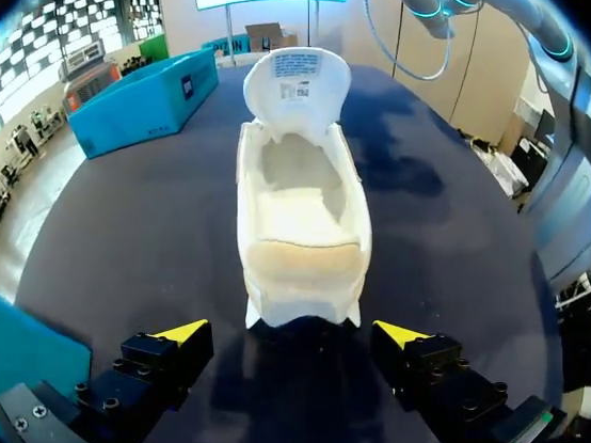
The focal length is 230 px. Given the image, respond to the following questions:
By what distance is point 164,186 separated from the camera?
11.37 inches

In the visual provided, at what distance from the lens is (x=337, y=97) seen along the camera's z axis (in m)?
0.155

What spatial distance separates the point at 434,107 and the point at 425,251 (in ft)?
8.230

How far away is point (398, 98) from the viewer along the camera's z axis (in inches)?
20.67

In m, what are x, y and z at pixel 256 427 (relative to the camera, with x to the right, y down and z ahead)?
(-0.030, 0.158, 0.118)

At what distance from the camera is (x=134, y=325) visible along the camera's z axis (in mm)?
164

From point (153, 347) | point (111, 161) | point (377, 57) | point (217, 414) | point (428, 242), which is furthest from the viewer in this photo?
point (377, 57)

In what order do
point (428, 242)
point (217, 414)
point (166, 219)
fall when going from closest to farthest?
1. point (217, 414)
2. point (428, 242)
3. point (166, 219)

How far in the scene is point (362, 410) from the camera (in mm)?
126

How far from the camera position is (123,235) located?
0.233 m

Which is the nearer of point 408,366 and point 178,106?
point 408,366

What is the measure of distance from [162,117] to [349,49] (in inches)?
78.11

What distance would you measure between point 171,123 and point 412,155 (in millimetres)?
453

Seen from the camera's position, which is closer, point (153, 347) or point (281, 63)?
point (153, 347)

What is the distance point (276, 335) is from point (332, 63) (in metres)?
0.213

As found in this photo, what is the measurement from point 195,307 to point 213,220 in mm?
103

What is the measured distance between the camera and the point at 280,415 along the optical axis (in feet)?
0.412

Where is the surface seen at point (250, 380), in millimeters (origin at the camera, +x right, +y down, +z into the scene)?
(-36, 125, 144)

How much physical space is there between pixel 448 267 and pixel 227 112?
490 millimetres

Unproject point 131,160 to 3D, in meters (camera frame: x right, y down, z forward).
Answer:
(-0.320, -0.127, 0.348)

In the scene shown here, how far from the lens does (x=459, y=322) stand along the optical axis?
0.542 ft

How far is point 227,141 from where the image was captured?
0.356 meters

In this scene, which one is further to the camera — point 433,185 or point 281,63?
point 433,185
